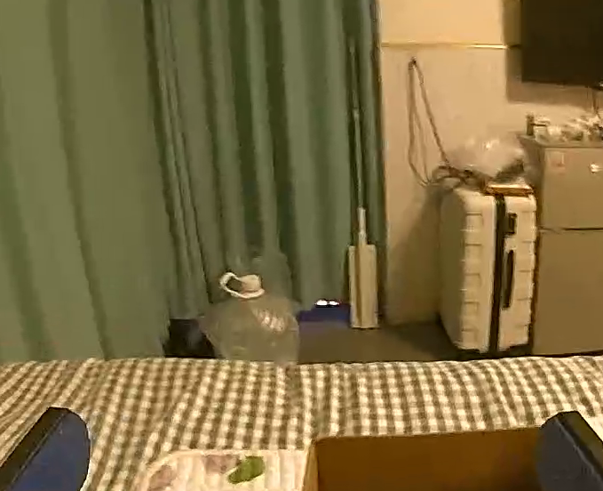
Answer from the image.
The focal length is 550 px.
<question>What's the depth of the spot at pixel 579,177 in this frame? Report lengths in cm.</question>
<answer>171.7 centimetres</answer>
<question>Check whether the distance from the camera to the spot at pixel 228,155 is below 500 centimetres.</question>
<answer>yes</answer>
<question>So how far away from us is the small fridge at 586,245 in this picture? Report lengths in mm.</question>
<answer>1773 millimetres</answer>
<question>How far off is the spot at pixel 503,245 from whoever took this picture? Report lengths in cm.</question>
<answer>177.9 centimetres</answer>
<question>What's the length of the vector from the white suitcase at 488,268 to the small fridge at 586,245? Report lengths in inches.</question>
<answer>15.2 inches</answer>
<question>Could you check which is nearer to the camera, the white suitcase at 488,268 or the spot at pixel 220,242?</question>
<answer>the white suitcase at 488,268</answer>
